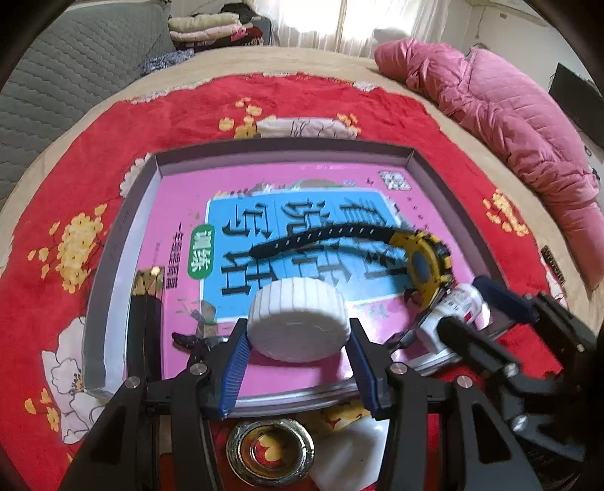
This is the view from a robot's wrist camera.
Compared with the spot at column 408, row 338, the spot at column 372, row 179 is farther from the lens by 0.115 metres.
In camera coordinates, the white ribbed cap at pixel column 298, row 320 has a depth of 0.097 metres.
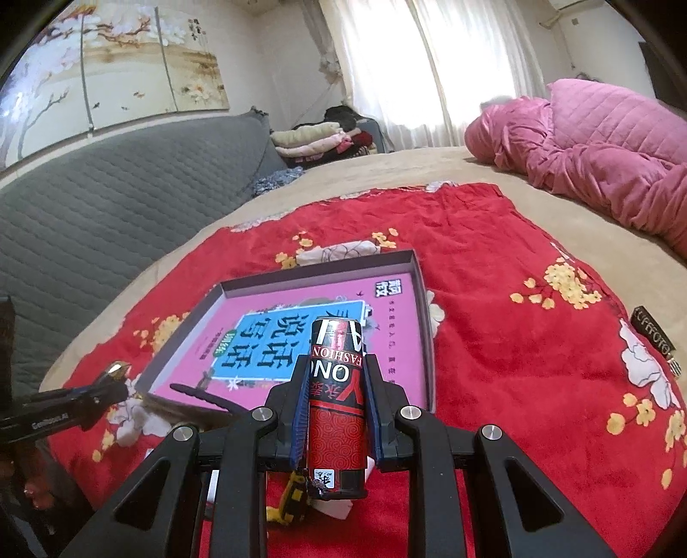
Compared with the light red tube at pixel column 337, row 412, the spot at column 466, row 310 is farther from the lens by 0.149 metres.
In camera coordinates, the spot at column 440, row 345 has a depth of 0.220 metres.
